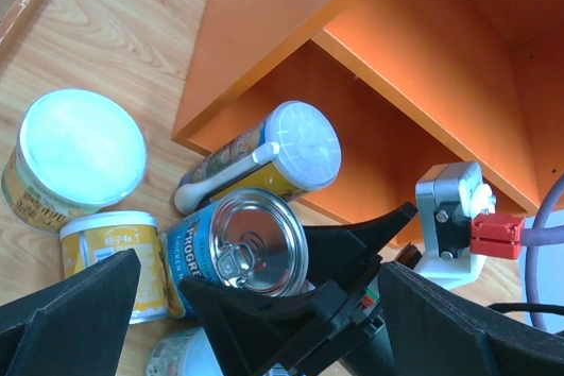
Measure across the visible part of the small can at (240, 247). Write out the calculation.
Actual size ~ 10.1 cm
Opposite edges: (166, 264), (304, 233)
Size in the image = sqrt((304 - 166)**2 + (264 - 233)**2) = 141 px
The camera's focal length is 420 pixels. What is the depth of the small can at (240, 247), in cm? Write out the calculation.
Distance from the camera = focal length * actual size / size in the image = 420 * 10.1 / 141 = 30.1 cm
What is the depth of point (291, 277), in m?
0.293
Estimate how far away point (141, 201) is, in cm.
35.8
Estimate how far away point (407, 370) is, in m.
0.121
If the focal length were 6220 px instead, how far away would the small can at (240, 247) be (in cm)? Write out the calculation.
Distance from the camera = focal length * actual size / size in the image = 6220 * 10.1 / 141 = 445.5 cm
